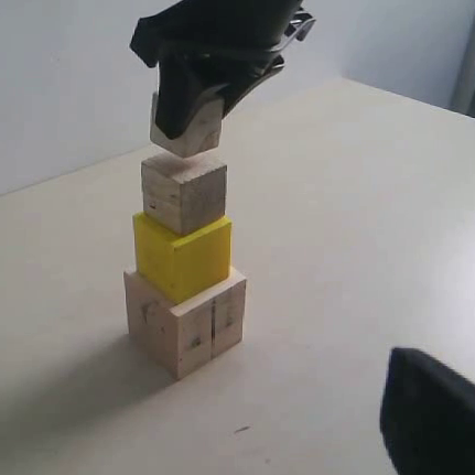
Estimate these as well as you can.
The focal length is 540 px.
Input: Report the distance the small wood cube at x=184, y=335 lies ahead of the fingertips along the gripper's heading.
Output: About 29.9 cm
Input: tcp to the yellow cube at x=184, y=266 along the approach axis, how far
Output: About 29.7 cm
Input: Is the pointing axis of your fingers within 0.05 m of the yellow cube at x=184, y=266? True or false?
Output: False
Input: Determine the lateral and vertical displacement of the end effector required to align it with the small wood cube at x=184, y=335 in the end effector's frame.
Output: Right 0.2 cm; down 16.5 cm
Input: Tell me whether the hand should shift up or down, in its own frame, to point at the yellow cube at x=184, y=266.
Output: Down
